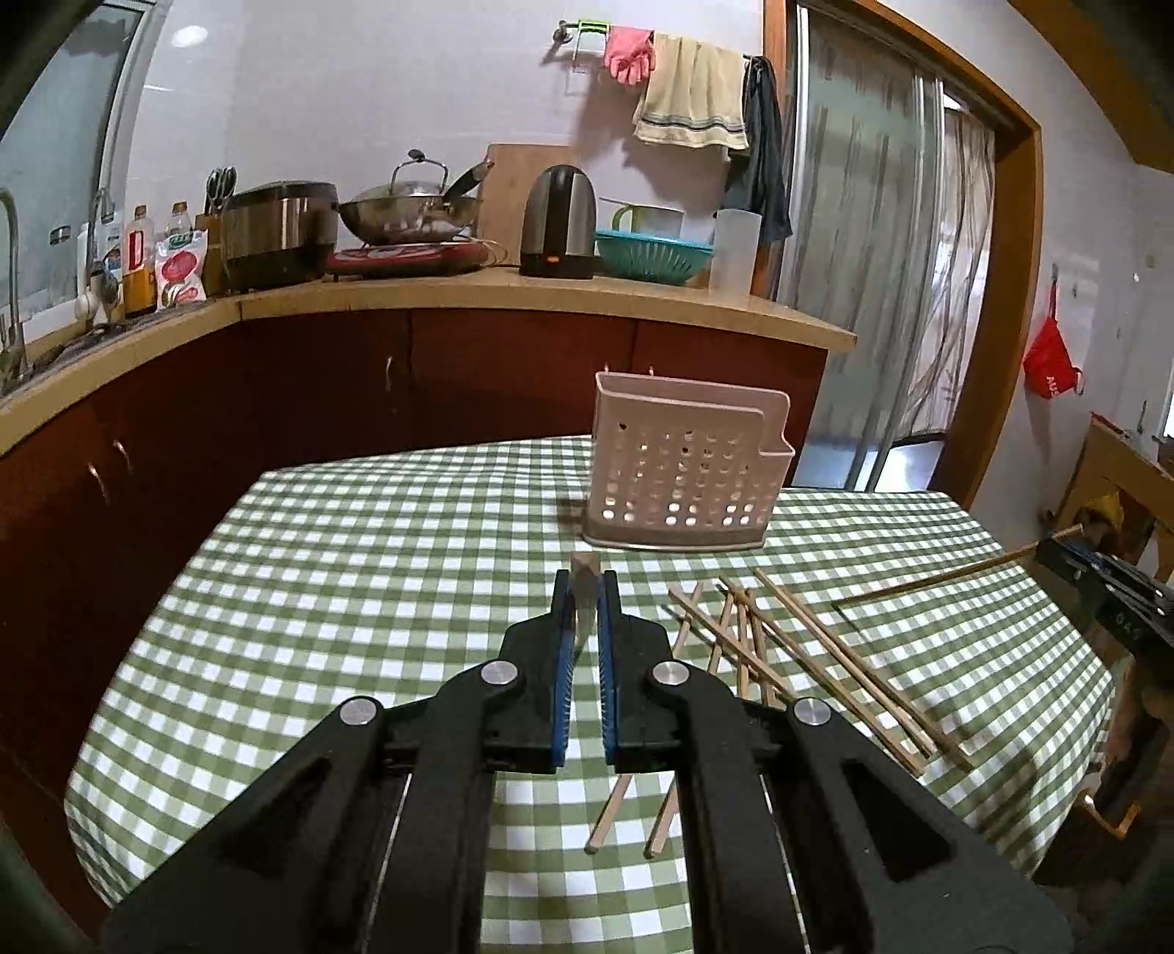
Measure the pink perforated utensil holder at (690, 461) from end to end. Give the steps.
Real span ~ 15.7 cm
Edge pixels: (683, 550), (698, 381)
Span in pixels = sqrt((698 - 683)**2 + (550 - 381)**2) = 170 px
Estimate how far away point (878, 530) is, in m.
0.473
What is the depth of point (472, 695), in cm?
6.7
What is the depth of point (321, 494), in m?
0.434
